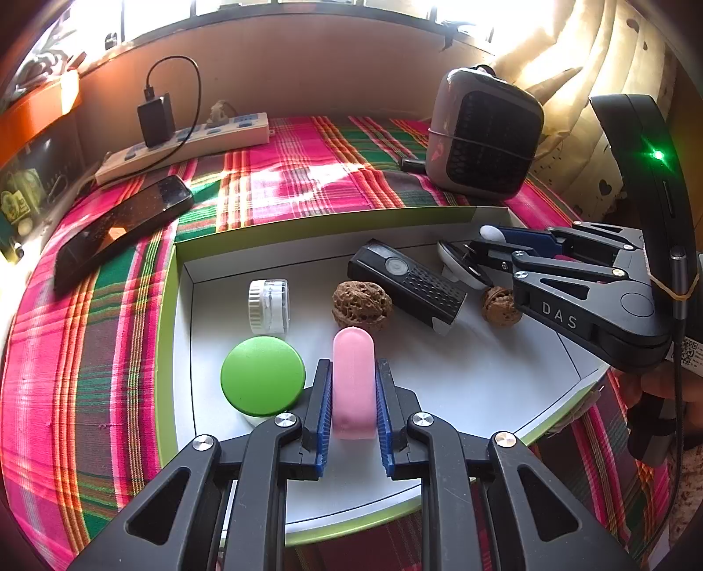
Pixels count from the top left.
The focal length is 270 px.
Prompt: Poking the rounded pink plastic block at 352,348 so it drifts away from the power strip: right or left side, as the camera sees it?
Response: left

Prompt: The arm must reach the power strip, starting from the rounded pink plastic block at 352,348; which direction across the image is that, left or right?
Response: left

